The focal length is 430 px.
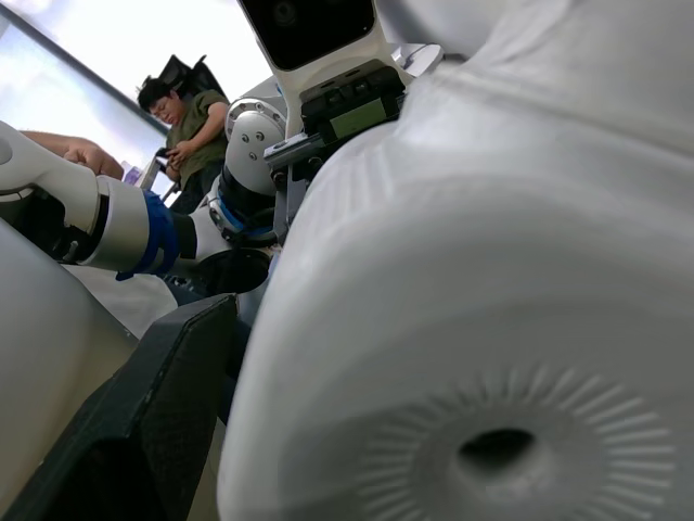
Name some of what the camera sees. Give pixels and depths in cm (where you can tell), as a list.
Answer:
- heater [488, 327]: 4.7 cm
- person [189, 136]

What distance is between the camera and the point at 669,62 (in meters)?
0.07

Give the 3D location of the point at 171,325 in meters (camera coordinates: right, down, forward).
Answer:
(-0.033, 0.012, 0.079)

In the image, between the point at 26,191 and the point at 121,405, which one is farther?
the point at 26,191

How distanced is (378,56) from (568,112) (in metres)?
0.12

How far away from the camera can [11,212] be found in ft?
0.80

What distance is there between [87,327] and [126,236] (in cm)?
6.8

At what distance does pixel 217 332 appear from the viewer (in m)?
0.09

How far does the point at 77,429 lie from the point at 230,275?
298 mm

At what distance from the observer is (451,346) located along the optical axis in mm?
48

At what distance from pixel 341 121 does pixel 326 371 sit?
115 millimetres

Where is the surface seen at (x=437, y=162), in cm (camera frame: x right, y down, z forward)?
(1.2, -1.3, 5.5)

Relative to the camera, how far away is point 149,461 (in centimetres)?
6.0

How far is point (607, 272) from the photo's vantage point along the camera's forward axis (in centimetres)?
4.4

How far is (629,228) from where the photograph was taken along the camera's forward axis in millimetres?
43

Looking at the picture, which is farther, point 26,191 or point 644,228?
point 26,191

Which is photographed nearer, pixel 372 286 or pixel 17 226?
pixel 372 286

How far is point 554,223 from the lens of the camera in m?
0.04
